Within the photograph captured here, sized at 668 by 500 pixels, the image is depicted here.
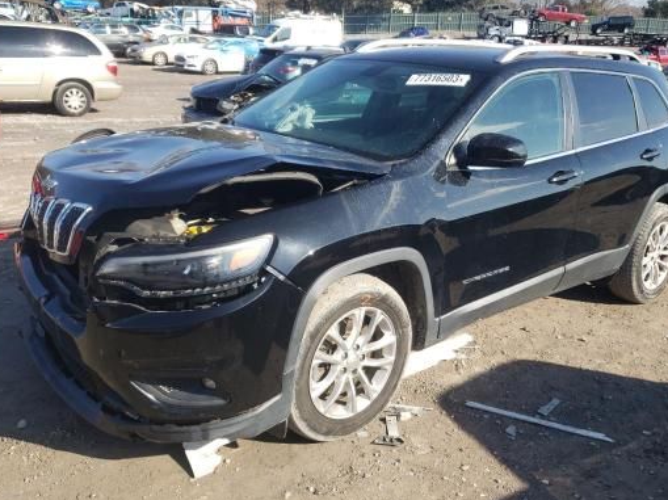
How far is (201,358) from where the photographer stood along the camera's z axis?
2.73m

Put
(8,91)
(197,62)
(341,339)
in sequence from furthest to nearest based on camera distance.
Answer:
(197,62)
(8,91)
(341,339)

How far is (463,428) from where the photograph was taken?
3.57 meters

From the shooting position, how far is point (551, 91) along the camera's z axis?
4183mm

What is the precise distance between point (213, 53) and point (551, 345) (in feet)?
73.5

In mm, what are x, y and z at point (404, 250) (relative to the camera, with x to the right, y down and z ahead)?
(338, 0, 3289)

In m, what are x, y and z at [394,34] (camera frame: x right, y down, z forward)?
(4.74, -16.86, 54.19)

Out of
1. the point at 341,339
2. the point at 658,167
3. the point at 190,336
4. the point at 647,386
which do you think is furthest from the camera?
the point at 658,167

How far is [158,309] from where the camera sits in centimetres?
273

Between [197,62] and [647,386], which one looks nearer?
[647,386]

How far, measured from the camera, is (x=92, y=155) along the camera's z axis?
3.53 m

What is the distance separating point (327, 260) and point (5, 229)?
4.38m

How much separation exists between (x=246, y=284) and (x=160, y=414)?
618mm

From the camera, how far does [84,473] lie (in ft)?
10.3

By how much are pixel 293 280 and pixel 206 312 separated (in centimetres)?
38

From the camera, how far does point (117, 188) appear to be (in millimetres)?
2989

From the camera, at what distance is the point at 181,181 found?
298 cm

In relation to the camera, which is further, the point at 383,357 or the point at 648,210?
the point at 648,210

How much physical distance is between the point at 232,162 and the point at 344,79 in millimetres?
1499

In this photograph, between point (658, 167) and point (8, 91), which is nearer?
point (658, 167)

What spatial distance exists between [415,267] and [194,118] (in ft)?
23.9

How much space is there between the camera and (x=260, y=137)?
3.92 m

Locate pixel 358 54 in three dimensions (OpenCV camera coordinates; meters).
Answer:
(0.17, -1.31, 4.64)
